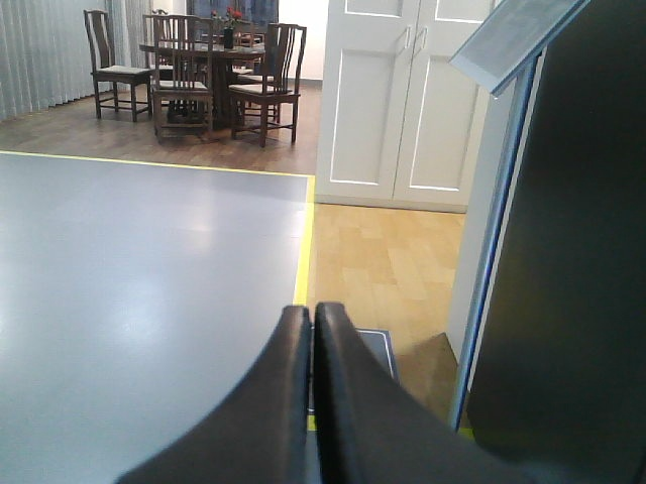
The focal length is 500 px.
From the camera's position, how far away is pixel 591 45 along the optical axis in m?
0.875

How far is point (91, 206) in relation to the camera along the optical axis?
283.8 centimetres

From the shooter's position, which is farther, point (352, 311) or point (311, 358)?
point (352, 311)

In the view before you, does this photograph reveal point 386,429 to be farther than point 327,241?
No

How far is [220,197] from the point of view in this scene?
3.046 metres

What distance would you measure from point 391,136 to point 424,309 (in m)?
1.364

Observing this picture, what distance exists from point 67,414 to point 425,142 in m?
2.378

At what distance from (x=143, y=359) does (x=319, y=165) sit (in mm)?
1787

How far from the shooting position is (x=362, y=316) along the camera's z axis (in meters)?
1.905

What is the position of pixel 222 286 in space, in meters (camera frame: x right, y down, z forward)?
(-0.367, 0.272, 2.041)

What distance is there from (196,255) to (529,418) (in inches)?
64.19

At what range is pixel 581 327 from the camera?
0.843 m

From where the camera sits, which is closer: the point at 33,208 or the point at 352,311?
the point at 352,311

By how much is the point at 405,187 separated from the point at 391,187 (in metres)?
0.087

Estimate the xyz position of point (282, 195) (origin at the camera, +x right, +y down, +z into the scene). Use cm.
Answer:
(-18.9, -16.0, 312.5)

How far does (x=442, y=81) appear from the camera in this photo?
2.951m

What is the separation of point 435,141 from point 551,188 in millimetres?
2120

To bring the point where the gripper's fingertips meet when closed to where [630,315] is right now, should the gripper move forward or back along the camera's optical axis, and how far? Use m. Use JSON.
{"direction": "forward", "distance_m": 0.599}

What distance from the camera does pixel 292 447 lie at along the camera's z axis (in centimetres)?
6.4

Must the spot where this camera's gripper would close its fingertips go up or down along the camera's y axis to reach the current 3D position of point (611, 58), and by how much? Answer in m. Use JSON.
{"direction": "up", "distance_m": 0.293}

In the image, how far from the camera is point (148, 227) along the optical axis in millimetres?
2584

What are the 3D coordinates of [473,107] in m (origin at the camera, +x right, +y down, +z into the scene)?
(0.969, -0.680, 3.002)

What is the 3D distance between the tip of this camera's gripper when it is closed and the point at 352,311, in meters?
1.847

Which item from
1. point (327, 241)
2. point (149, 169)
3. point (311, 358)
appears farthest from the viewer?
point (149, 169)

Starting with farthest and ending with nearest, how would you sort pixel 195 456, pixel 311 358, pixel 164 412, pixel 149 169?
1. pixel 149 169
2. pixel 164 412
3. pixel 311 358
4. pixel 195 456

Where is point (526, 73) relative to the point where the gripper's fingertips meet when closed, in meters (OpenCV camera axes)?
(0.312, -0.246, 0.613)

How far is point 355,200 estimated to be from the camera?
315.7 centimetres
